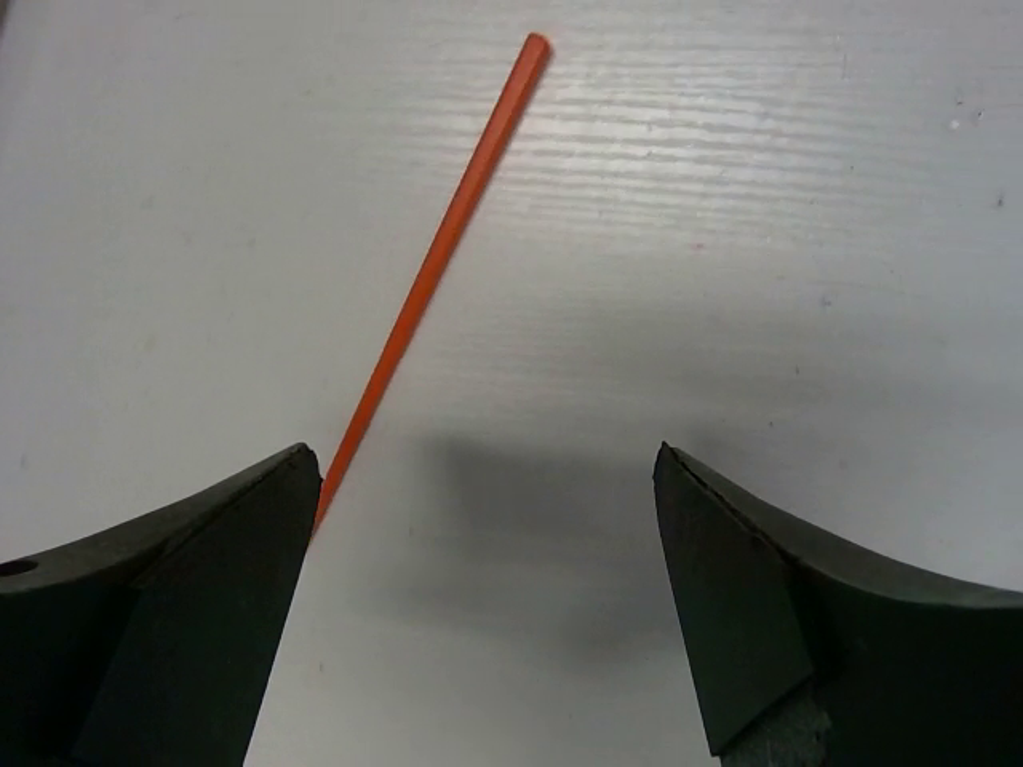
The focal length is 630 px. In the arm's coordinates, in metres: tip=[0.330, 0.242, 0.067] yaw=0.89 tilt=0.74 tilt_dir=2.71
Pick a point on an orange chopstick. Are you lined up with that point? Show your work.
Orange chopstick: at (534, 55)
Going straight down, the gripper lands at: (529, 416)
Error right in the picture ≈ 0.002 m
Error up in the picture ≈ 0.105 m
Picture right, in the arm's axes = (cos(yaw), sin(yaw)) = (cos(0.89), sin(0.89)) = (0.629, 0.777)
Picture up, in the arm's axes = (-sin(yaw), cos(yaw)) = (-0.777, 0.629)
Move = error right * picture right + error up * picture up = 0.002 * (0.629, 0.777) + 0.105 * (-0.777, 0.629) = (-0.080, 0.068) m
Target = tip + move = (0.330, 0.242) + (-0.080, 0.068) = (0.250, 0.310) m
Length of the move = sqrt((-0.080)^2 + 0.068^2) = 0.105 m
Lined up (within 0.02 m)? 0.105 >= 0.02, so no
